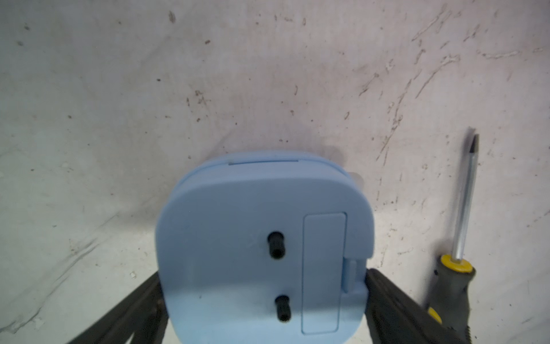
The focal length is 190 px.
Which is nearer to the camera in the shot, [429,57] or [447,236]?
[429,57]

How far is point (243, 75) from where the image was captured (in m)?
0.095

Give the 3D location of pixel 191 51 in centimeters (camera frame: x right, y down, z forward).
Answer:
(-3.7, -5.2, 9.1)

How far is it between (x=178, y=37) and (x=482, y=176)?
0.183 meters

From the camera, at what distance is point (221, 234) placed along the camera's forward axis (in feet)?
0.238

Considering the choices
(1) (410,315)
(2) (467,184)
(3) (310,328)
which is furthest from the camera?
(2) (467,184)

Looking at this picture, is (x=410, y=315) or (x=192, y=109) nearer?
(x=410, y=315)

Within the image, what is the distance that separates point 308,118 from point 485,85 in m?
0.096

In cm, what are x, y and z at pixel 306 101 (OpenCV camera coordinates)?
(1.8, -3.3, 9.9)

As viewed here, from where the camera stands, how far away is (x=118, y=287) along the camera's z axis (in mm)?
124

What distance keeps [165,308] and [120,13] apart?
0.124 m

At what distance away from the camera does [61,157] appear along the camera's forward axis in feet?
0.330

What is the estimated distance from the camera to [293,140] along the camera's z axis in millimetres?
104

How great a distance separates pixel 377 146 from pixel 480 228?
0.093 meters

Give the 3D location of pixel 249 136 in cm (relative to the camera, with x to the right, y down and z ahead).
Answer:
(-1.1, -1.7, 10.3)

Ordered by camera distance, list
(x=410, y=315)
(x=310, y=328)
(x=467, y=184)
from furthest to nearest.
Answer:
(x=467, y=184) → (x=310, y=328) → (x=410, y=315)

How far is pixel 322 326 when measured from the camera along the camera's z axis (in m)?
0.088

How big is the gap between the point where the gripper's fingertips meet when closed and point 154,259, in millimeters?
76

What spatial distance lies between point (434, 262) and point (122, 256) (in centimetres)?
20.3

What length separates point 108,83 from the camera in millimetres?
92

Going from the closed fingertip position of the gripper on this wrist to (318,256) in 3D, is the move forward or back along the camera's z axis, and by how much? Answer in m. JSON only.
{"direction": "back", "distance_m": 0.017}

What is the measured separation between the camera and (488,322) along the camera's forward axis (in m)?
0.150

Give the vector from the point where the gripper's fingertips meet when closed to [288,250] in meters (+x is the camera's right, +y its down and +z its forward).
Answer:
(0.007, -0.021, -0.019)

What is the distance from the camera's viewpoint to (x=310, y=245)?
76 mm

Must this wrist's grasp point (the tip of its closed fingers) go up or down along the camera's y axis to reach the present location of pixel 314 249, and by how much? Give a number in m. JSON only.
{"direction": "up", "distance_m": 0.021}

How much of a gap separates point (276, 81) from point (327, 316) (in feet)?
0.347
